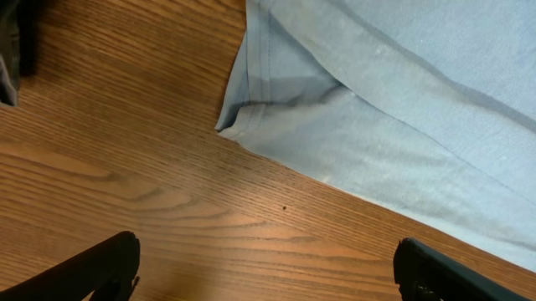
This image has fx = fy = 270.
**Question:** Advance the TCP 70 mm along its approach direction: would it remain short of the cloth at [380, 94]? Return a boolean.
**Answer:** true

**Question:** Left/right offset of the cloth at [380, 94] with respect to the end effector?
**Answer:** right by 79 mm

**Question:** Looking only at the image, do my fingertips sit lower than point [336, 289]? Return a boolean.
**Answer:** false

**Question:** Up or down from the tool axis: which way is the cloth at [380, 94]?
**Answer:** up

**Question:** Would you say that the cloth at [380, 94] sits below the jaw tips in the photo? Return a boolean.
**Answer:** false

